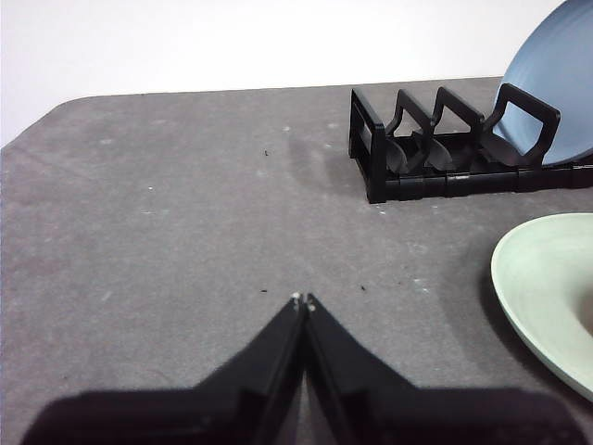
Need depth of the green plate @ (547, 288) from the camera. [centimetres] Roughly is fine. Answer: 30
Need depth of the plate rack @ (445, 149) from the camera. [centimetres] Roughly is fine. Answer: 44
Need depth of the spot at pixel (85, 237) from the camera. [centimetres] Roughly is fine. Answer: 37
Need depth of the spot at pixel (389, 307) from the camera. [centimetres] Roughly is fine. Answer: 29
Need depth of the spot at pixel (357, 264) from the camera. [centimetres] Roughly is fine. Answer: 33
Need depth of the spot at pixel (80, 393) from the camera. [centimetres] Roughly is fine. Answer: 24
